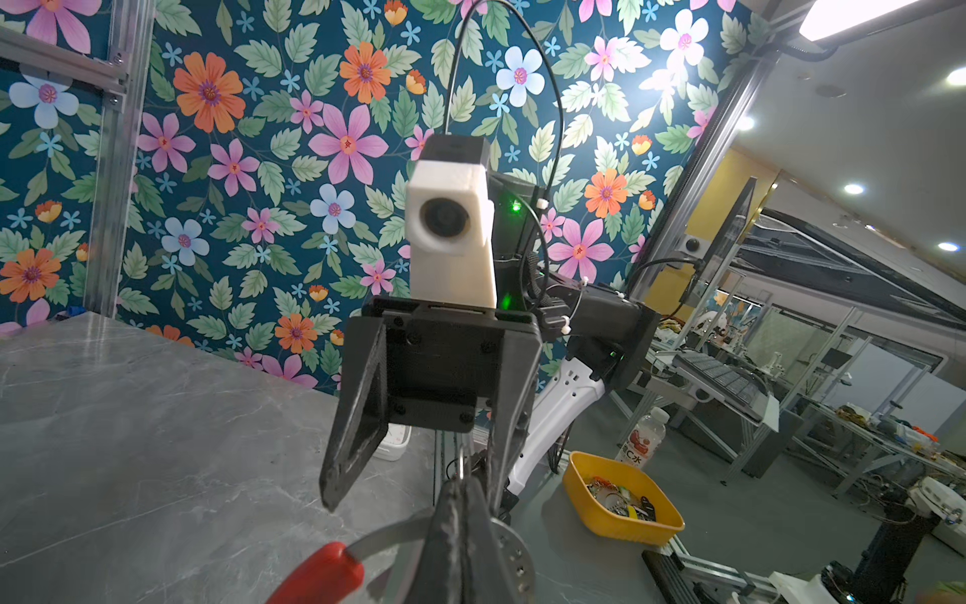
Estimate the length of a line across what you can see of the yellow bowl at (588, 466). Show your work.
True span ≈ 26.1 cm
Edges: (565, 487), (681, 516)
Apparent span = √((681 − 565)² + (516 − 487)²) = 120 px
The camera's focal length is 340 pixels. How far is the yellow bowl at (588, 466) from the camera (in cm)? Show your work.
Distance from the camera = focal length × true span ÷ apparent span = 340 × 26.1 ÷ 120 = 74.0 cm
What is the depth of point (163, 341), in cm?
64.7
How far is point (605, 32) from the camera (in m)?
0.609
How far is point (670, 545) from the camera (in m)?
0.704
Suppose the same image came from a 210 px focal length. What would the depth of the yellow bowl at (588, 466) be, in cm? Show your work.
Distance from the camera = focal length × true span ÷ apparent span = 210 × 26.1 ÷ 120 = 45.7 cm
